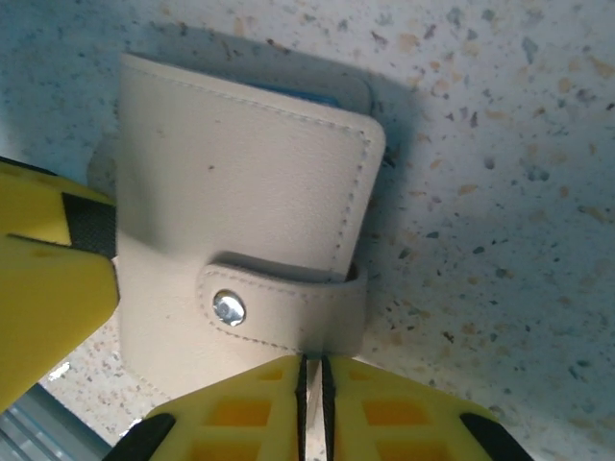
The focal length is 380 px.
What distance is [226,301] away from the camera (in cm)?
9.4

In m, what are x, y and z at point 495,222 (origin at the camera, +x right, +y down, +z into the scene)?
(0.039, -0.002, 0.077)

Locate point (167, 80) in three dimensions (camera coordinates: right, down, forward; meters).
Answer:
(-0.035, -0.038, 0.091)

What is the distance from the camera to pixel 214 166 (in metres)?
0.090

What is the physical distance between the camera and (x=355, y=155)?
7.6cm

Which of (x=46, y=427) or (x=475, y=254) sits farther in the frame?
(x=46, y=427)

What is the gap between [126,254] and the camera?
0.387 feet

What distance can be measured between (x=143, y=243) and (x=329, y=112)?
0.227 ft

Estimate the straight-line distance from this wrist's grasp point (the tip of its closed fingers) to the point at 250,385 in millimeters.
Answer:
24

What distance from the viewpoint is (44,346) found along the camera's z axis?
3.00 inches

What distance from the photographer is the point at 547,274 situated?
75mm

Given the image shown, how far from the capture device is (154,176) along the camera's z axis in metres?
0.101

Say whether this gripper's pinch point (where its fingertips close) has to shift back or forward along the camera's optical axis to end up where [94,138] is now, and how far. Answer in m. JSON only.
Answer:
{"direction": "forward", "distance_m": 0.042}

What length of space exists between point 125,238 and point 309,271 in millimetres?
65

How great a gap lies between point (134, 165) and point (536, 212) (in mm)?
100

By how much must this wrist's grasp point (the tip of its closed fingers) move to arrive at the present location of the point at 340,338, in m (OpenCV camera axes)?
(0.006, -0.010, -0.004)

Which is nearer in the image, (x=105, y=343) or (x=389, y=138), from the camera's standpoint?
(x=389, y=138)

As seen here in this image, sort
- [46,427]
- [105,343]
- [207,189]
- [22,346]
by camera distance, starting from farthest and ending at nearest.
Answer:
1. [46,427]
2. [105,343]
3. [207,189]
4. [22,346]

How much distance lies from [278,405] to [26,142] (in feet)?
0.533

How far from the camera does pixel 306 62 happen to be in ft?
0.291

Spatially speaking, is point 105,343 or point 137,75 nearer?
point 137,75

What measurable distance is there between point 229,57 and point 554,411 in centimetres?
11.5

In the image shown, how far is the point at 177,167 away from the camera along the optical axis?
0.314 feet

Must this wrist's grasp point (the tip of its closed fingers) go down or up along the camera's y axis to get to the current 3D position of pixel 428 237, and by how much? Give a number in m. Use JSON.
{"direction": "up", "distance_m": 0.034}

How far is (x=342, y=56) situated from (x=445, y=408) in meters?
0.075

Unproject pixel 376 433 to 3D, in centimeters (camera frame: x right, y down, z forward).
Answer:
(1.0, 3.1, 5.8)

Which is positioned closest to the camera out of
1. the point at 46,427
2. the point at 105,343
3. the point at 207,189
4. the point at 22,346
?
the point at 22,346
